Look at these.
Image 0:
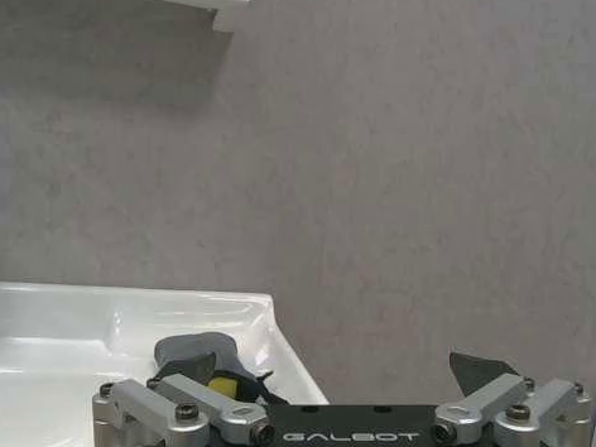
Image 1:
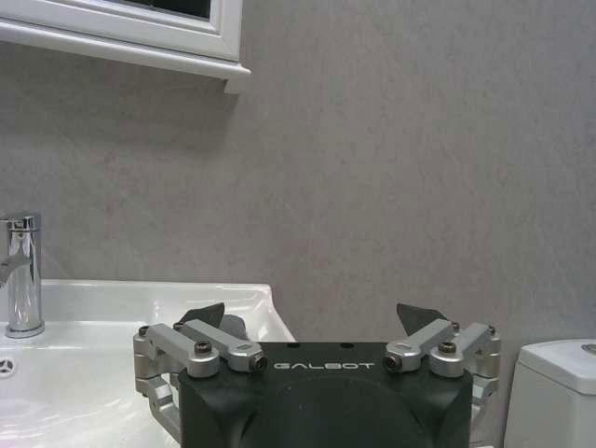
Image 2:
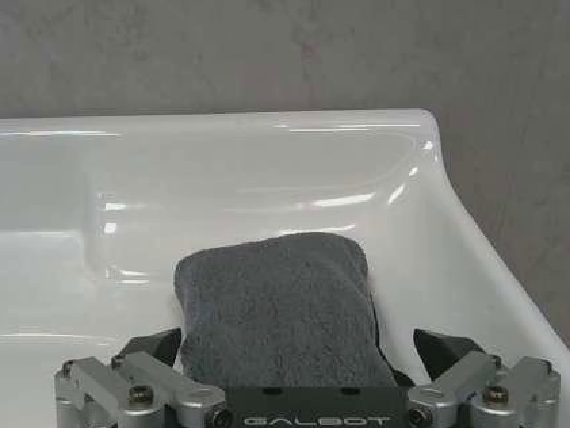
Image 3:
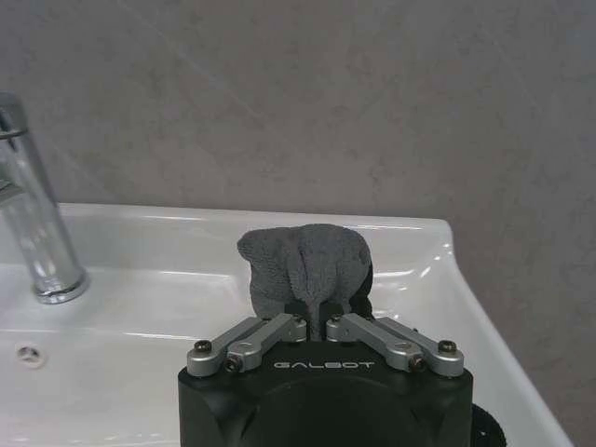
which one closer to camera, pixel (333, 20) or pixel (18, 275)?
Pixel (333, 20)
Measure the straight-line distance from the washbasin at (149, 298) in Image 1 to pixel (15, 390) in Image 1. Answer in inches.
8.8 in
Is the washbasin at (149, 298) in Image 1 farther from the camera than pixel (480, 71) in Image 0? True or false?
False
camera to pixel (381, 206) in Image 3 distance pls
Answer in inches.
15.8 in
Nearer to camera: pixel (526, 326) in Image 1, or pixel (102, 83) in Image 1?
Pixel (102, 83) in Image 1
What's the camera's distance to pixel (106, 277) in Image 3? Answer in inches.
15.5 in
